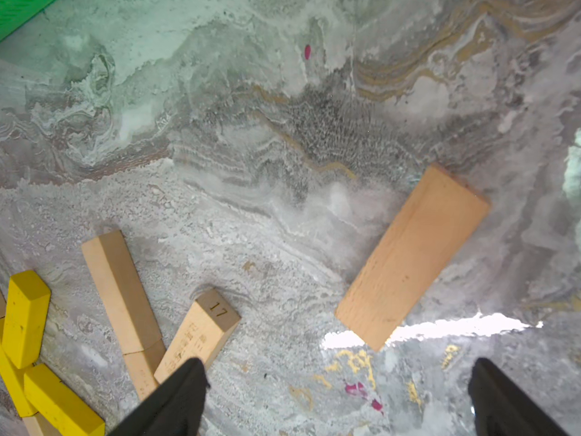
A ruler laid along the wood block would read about 7.3 centimeters.
